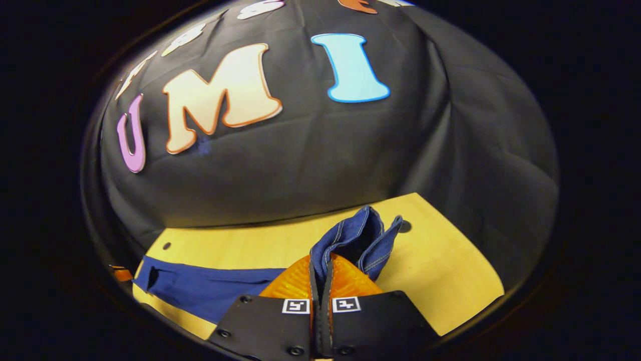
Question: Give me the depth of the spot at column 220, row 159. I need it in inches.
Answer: 12.6 inches.

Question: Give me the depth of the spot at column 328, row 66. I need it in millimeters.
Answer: 253 millimeters.

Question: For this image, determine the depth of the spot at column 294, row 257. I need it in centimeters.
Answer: 26.7 centimeters.

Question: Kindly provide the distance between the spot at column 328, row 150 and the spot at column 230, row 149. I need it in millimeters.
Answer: 224 millimeters.

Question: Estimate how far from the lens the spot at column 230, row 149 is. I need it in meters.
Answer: 0.313 meters.

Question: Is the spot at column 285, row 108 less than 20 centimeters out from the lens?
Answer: No.

